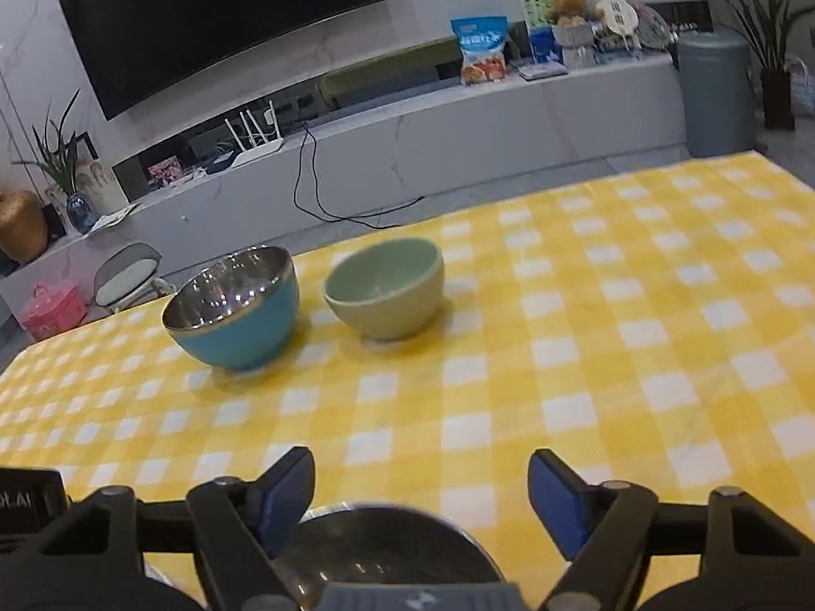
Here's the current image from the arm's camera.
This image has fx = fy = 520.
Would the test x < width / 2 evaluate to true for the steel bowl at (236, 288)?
yes
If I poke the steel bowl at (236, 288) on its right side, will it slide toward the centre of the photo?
no
